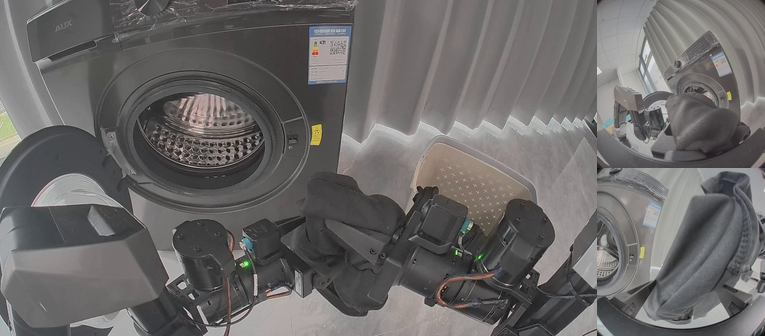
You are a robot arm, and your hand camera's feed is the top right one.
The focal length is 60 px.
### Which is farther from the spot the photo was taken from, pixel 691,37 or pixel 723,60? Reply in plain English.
Pixel 691,37 sits farther back.

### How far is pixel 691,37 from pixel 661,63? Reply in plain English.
Roughly 32.1 inches.

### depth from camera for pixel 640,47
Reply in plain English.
I'd estimate 78.4 inches.

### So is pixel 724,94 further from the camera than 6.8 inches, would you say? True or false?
true

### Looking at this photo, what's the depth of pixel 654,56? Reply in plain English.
The depth is 48.5 inches.

